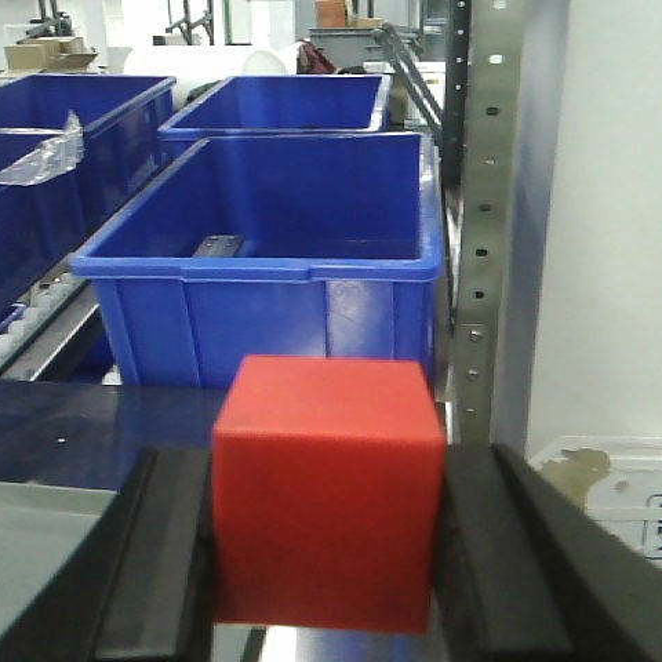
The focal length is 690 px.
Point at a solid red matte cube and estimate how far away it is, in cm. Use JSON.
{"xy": [330, 444], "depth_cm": 9.1}
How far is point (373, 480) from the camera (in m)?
0.09
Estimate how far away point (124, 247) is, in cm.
71.9
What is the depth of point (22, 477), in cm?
54.8
